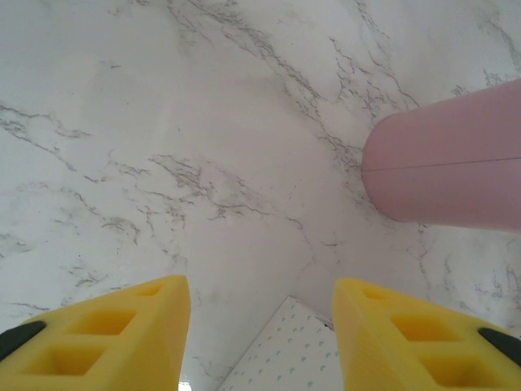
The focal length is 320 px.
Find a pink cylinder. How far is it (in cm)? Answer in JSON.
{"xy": [442, 163], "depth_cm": 21.5}
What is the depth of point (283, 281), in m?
0.26
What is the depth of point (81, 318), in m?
0.07
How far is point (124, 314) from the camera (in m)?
0.07
